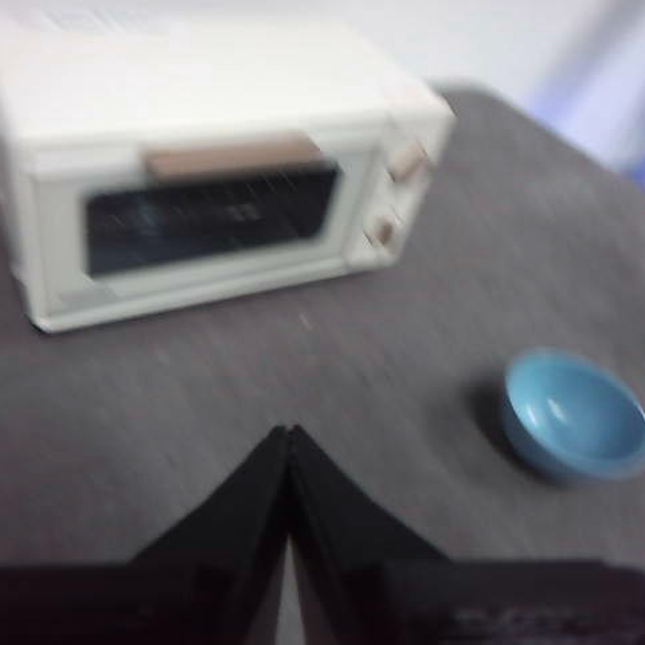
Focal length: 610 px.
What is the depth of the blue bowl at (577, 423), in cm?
50.2
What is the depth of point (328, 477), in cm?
10.4
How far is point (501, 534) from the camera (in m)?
0.472
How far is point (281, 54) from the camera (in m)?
0.545
